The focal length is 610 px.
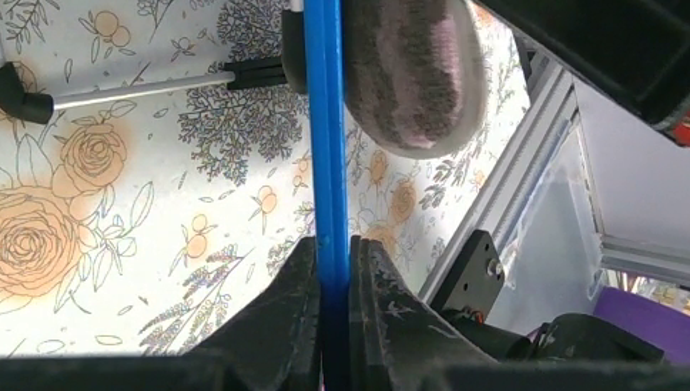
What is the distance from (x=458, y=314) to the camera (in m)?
0.467

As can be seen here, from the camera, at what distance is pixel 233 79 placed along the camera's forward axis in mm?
287

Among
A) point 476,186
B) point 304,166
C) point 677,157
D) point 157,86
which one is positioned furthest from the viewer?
point 677,157

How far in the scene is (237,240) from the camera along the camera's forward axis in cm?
30.8

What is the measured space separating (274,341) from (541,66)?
21.78 inches

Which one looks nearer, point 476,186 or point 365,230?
point 365,230

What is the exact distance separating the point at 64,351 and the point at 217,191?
0.094m

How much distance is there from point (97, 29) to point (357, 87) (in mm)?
116

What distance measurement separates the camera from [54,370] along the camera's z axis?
0.033 m

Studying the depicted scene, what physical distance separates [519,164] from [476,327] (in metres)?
0.163

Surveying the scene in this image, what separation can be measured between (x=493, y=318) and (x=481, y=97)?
408 millimetres

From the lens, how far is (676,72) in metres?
0.154

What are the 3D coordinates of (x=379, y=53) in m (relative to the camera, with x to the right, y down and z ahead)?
(0.010, -0.041, 0.175)

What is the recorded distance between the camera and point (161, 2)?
25.5 centimetres

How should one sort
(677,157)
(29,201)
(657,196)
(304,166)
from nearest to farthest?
(29,201)
(304,166)
(677,157)
(657,196)

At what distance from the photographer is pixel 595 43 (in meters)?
0.160

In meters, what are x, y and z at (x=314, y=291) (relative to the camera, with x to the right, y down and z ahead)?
(-0.005, 0.016, 0.104)

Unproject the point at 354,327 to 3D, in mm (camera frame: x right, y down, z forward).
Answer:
(1, 19, 90)

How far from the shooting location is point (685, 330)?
69.2cm

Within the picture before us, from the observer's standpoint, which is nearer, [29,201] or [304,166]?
[29,201]

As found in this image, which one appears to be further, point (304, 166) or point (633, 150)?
point (633, 150)

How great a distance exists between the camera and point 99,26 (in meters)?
0.237

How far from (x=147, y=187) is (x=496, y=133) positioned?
324 mm
